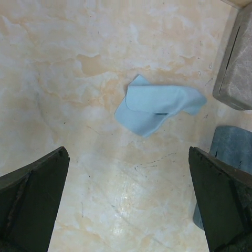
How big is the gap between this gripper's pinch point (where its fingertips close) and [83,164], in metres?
0.131

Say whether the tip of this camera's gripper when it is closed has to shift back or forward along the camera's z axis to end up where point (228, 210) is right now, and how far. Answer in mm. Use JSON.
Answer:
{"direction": "back", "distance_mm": 60}

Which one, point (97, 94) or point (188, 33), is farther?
point (188, 33)

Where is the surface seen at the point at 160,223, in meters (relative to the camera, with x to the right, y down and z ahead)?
(0.050, 0.143, 0.299)

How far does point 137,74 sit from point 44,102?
5.02 inches

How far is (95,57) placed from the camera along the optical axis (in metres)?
0.267

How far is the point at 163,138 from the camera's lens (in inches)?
11.77

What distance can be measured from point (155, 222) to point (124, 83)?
0.204 m

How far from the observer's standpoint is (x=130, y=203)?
284 mm

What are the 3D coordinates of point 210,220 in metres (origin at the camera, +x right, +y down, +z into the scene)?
(0.046, 0.051, 0.110)

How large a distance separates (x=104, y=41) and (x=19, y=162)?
7.30 inches

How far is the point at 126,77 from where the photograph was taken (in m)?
0.280

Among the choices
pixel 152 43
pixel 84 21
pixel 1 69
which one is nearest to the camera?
pixel 1 69

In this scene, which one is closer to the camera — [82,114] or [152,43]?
[82,114]

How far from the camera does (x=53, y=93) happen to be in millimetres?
251

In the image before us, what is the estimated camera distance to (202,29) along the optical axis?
0.318m

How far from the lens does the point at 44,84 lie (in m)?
0.248

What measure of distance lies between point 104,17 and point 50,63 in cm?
9.4

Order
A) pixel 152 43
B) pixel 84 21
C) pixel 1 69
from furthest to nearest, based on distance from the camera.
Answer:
pixel 152 43 → pixel 84 21 → pixel 1 69

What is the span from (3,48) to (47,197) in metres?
0.202

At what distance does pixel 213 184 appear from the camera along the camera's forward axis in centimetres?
10.5

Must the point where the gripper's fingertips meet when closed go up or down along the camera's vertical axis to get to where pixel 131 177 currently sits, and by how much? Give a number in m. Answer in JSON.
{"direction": "down", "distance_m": 0.052}

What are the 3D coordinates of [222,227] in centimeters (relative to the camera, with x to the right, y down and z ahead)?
(4.6, 4.8, 9.5)

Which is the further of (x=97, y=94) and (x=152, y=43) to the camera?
(x=152, y=43)

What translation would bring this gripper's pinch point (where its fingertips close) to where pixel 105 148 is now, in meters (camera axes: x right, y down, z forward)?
(-0.029, 0.011, 0.123)

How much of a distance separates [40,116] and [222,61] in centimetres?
28.6

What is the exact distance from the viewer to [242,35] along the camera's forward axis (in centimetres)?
30.5
